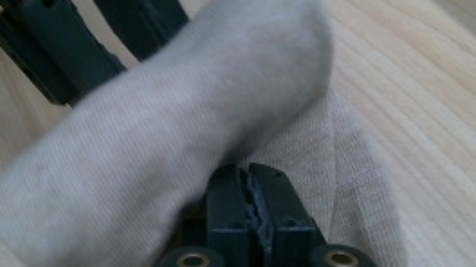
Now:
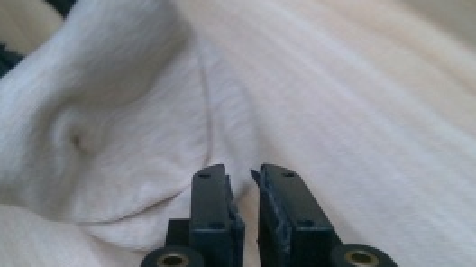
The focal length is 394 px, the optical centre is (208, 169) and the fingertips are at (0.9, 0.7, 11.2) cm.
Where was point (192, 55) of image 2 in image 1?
[327, 115]
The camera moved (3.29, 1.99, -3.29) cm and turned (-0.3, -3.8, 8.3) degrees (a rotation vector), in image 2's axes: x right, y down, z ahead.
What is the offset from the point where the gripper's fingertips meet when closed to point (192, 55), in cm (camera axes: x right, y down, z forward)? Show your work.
Match in image 1: (327, 115)
Lens distortion: small
Without the rotation = (327, 115) rotated by (0.3, 3.8, -8.3) degrees = (347, 93)
Disparity in x = 347 − 192 = 155 px
Pixels from centre = 347 − 208 = 139 px
Depth = (focal length × move right − pixels from centre × move ahead) ÷ disparity = (394 × 3.29 − 139 × (-3.29)) ÷ 155 = (1296.26 − (-457.31)) ÷ 155 = 1753.57 ÷ 155 = 11.3 cm
Right of the camera = (x − centre x) × depth ÷ focal length = (192 − 208) × 11.3 ÷ 394 = -0.5 cm
Down from the camera = (y − centre y) × depth ÷ focal length = (55 − 169) × 11.3 ÷ 394 = -3.3 cm
From the fingertips = (right, down, depth) − fingertips = (-0.5, -3.3, 11.3) − (0.9, 0.7, 11.2) = (-1.4, -4.0, 0.1) cm
Would the fingertips close on that exact spot? no
